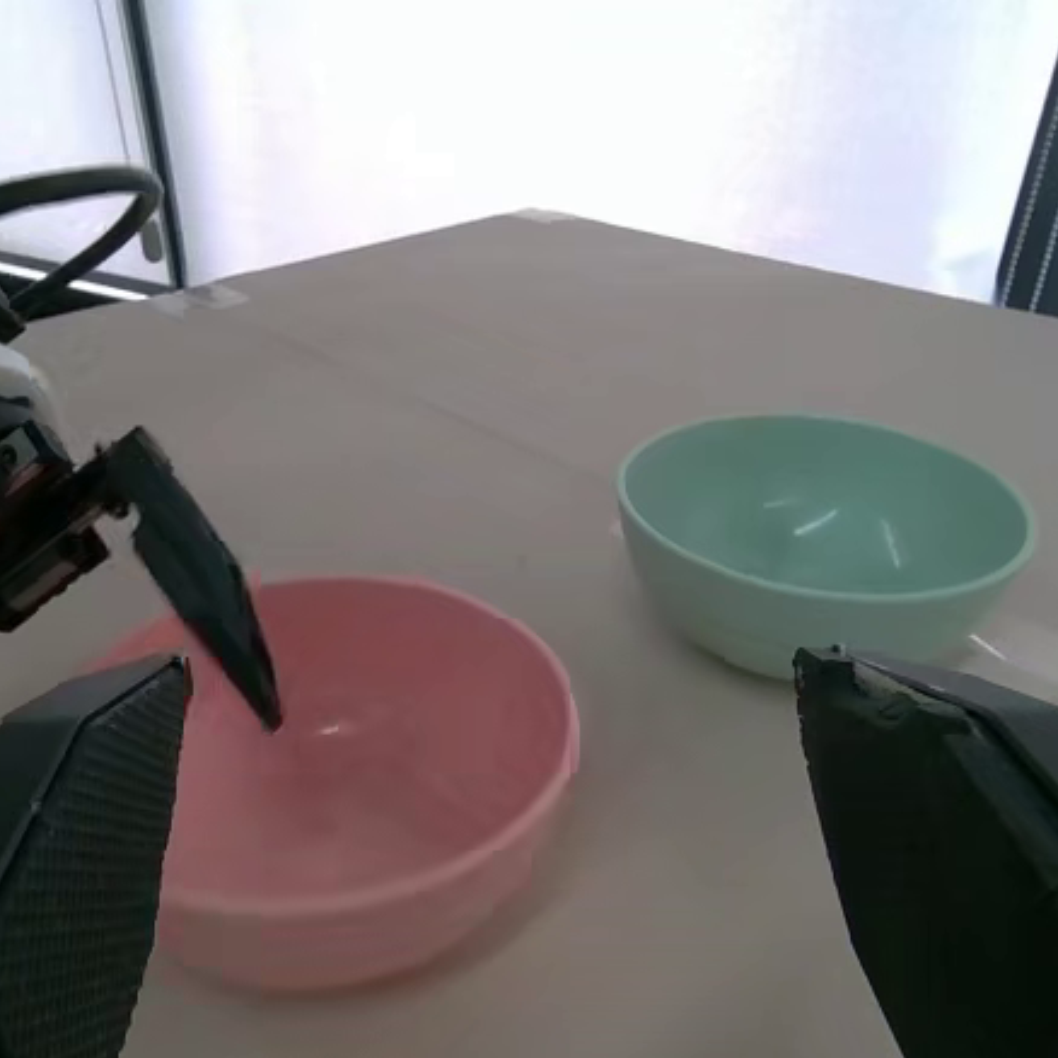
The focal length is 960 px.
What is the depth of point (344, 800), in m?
0.267
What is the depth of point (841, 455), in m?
0.366
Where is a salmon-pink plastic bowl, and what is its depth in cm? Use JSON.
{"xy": [344, 844], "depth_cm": 25.5}
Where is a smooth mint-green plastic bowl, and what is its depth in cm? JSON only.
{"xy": [783, 532], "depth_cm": 35.6}
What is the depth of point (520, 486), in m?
0.452
